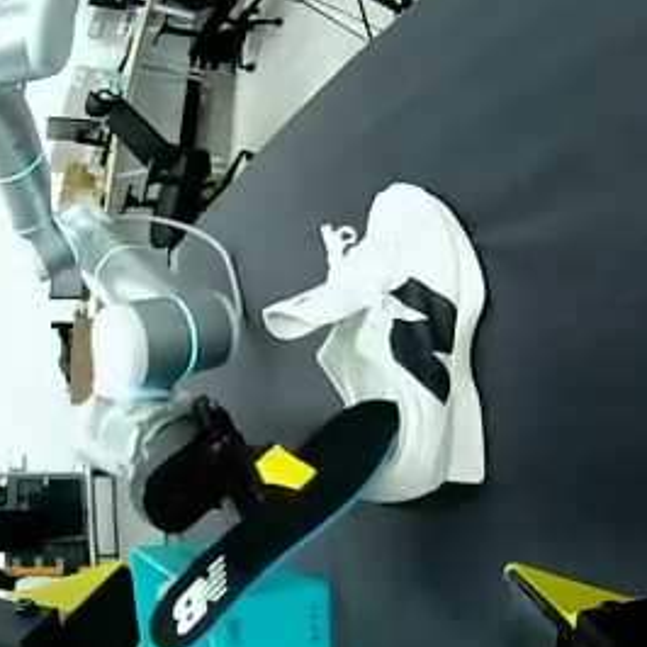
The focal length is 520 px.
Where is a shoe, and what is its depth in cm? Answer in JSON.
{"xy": [402, 300], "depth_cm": 40.9}
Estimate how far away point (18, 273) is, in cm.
299.6
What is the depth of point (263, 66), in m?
2.796
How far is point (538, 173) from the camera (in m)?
0.374
